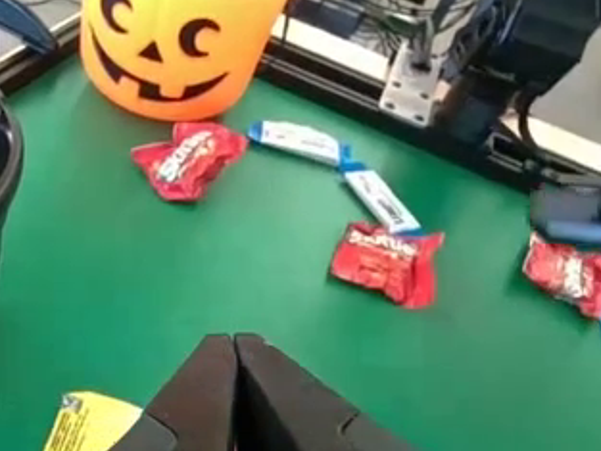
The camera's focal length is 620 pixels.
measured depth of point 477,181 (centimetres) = 63.7
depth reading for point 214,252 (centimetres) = 43.4
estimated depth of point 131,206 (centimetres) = 43.7
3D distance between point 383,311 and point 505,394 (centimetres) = 9.3
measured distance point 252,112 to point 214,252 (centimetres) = 20.4
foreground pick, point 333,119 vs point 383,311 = point 383,311
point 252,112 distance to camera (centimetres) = 59.4
